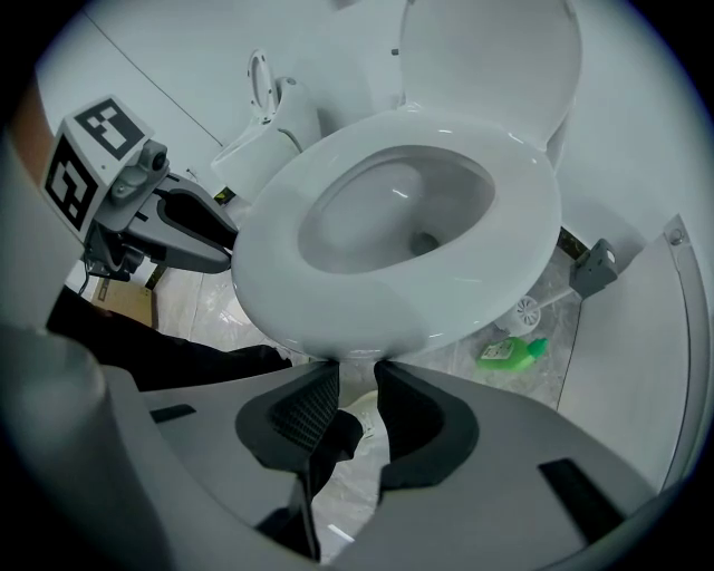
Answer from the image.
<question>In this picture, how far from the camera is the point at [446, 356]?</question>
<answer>The depth of the point at [446, 356] is 42.9 centimetres.</answer>
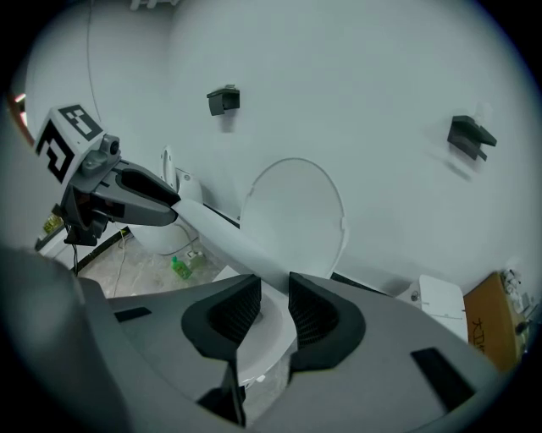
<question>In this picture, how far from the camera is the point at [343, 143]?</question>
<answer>The depth of the point at [343, 143] is 43.9 centimetres.</answer>
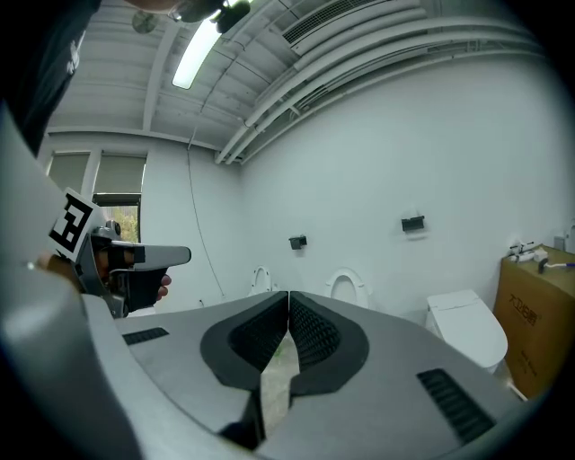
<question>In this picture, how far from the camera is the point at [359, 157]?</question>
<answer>The depth of the point at [359, 157] is 109.7 centimetres.</answer>
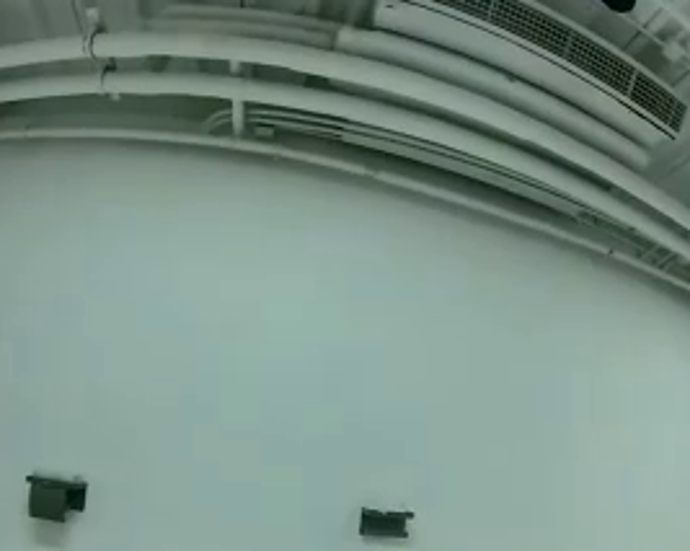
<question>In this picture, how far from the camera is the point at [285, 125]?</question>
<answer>The depth of the point at [285, 125] is 175.7 centimetres.</answer>
